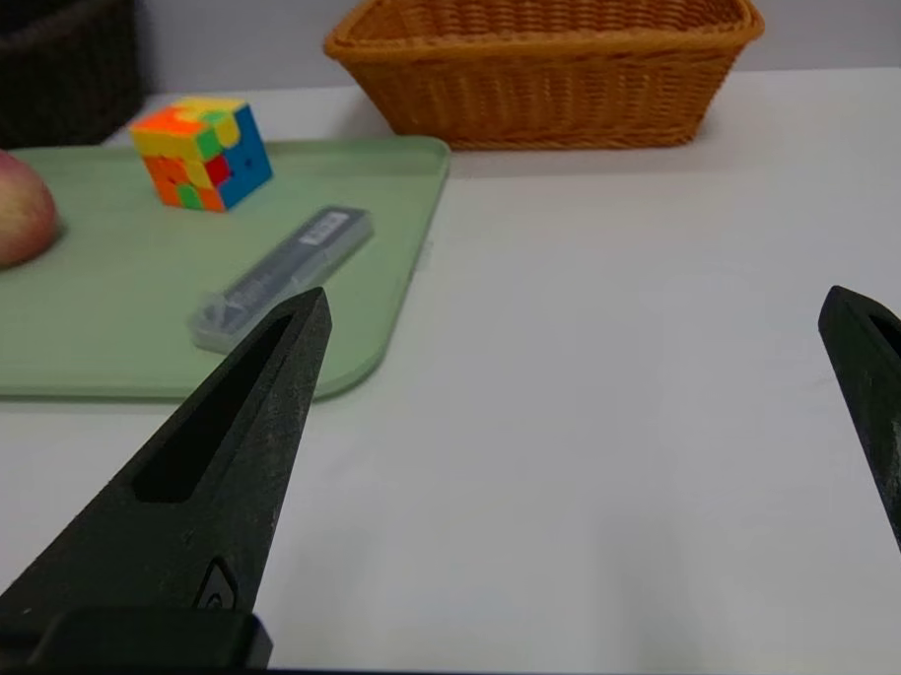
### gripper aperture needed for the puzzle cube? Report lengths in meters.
About 0.076 meters

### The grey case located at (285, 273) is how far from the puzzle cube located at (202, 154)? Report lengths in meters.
About 0.127 meters

